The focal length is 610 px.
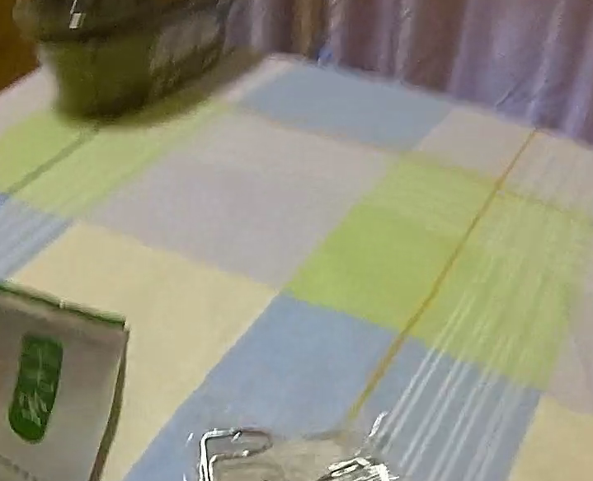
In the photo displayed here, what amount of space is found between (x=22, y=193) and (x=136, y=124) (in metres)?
0.11

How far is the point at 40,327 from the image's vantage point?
26.2cm

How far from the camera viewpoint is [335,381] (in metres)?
0.29

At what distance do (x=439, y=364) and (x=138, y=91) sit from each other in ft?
1.07

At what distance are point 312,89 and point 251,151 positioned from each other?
4.64 inches

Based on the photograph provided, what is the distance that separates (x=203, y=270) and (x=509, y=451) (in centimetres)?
19.0

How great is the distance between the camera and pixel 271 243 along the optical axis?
1.199 feet

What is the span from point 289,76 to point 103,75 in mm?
174

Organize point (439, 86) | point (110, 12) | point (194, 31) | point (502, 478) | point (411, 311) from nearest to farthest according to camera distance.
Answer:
point (502, 478), point (411, 311), point (110, 12), point (194, 31), point (439, 86)

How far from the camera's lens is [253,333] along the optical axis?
30.8cm

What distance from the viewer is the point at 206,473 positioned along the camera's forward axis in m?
0.24

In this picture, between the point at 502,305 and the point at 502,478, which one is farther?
the point at 502,305

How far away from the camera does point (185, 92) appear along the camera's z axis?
52.4cm

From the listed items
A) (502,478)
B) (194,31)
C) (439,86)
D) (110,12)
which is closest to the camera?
(502,478)

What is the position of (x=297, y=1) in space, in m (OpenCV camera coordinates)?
(0.000, -0.577, 1.397)

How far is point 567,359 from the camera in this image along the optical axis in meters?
0.30

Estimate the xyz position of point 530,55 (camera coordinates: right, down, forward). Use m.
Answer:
(0.514, -0.438, 1.283)

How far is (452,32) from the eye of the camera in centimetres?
135.6

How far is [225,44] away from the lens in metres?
0.56

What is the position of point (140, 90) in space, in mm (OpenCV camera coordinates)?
(-124, -125, 480)

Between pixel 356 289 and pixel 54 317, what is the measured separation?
0.16 metres

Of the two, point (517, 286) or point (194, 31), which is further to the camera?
point (194, 31)

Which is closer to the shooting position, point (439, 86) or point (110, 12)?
point (110, 12)
